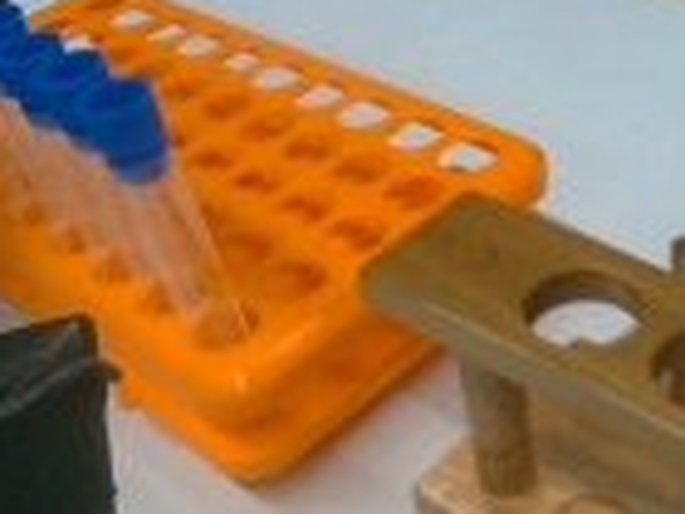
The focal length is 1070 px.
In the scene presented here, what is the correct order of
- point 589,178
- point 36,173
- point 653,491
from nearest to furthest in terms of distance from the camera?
1. point 653,491
2. point 36,173
3. point 589,178

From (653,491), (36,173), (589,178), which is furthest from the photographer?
(589,178)

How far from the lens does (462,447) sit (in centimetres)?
26.7

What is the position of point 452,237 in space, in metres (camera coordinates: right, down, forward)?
(0.023, -0.004, 0.220)

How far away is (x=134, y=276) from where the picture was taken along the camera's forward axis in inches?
11.63

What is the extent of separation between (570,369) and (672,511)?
0.08 meters

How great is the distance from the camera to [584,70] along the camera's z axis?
42.9cm

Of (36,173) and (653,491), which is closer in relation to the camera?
(653,491)

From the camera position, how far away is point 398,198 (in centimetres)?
30.9

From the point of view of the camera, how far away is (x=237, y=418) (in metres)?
0.26

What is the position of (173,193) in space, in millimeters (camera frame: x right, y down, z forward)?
(-36, -14, 245)

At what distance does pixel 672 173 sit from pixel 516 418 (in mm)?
160

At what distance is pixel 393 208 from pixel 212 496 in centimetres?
9.3

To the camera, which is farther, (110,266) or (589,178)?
(589,178)

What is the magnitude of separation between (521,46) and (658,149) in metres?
0.10

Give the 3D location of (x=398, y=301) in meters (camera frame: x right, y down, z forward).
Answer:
(0.012, 0.009, 0.213)

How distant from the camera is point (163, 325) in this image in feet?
0.91

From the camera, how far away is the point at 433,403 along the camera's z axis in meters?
0.30

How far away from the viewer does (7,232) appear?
1.073 ft

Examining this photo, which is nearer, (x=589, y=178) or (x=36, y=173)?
(x=36, y=173)

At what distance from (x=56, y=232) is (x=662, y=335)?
193 mm

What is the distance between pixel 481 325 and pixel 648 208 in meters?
0.17

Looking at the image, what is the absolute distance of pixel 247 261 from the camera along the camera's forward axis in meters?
0.29
